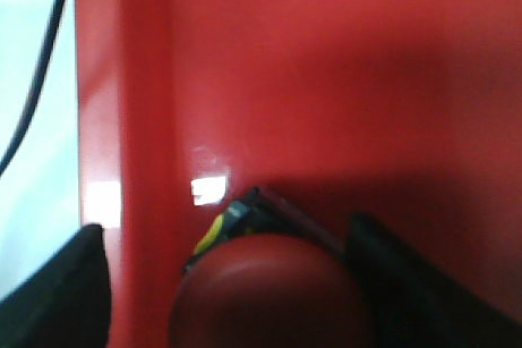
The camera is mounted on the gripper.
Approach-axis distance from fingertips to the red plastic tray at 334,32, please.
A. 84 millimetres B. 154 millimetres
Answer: A
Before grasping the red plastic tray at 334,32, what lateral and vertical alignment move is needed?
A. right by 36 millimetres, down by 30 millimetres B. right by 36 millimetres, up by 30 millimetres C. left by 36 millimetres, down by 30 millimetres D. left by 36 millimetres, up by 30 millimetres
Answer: B
